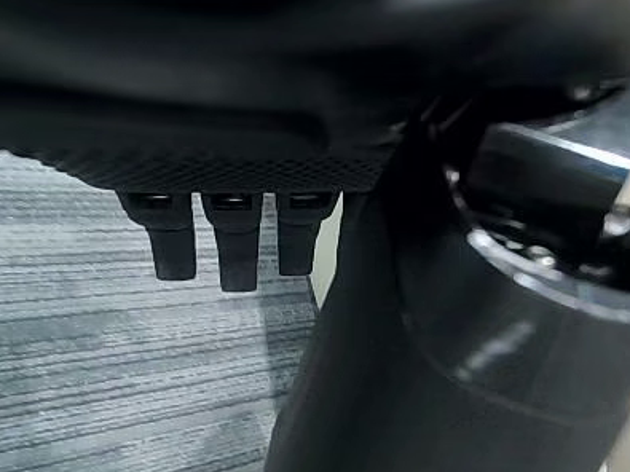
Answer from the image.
- Check whether pixel column 90, row 399 lies at a greater depth than pixel column 299, row 396. Answer yes or no.
= Yes
- Work out how far pixel column 160, row 188 is from the camera's viewpoint. [centimeters] Digits only.
= 9.4
- Is pixel column 185, row 198 further back in the scene than pixel column 63, row 318? Answer yes or no.
= No
- Estimate the distance between the camera and pixel column 356, row 397. [centimeters] Digits only.
= 7.1
- dist pixel column 356, row 397 to pixel column 63, row 318 (centimeters)? Digits only.
= 40.1
- how far pixel column 185, row 198 from pixel column 299, row 396
[centimeters] Digits only.
= 5.9
- depth of pixel column 70, row 365
[centimeters] Digits only.
= 39.4
